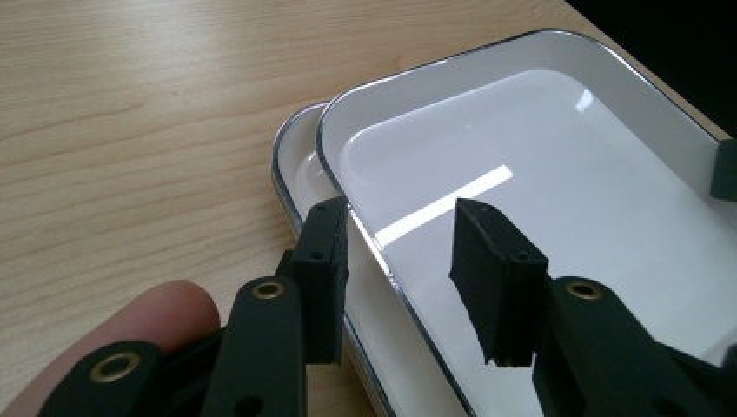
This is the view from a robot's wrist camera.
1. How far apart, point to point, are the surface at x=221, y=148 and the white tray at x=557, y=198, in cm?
14.9 centimeters.
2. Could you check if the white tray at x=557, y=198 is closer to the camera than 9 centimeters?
Nope.
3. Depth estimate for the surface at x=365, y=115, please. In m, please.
0.163 meters.
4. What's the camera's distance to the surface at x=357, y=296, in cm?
11.9 centimeters.
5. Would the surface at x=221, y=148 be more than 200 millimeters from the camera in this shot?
Nope.
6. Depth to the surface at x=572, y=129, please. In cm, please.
18.7 centimeters.
